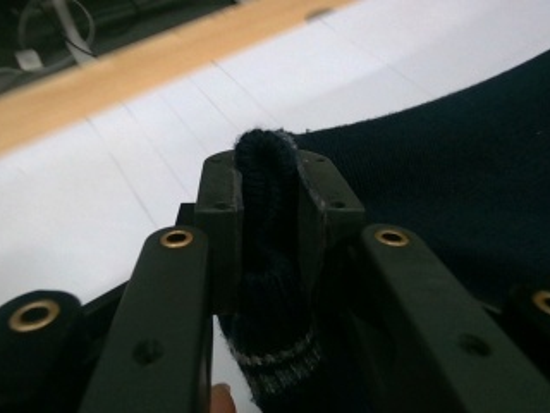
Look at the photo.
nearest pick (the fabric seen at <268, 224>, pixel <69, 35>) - the fabric seen at <268, 224>
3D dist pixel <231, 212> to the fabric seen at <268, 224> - 28 millimetres
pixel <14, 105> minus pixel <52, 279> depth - 107 millimetres
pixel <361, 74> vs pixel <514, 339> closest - pixel <514, 339>
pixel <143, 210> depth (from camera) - 243 millimetres
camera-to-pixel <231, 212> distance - 85 millimetres
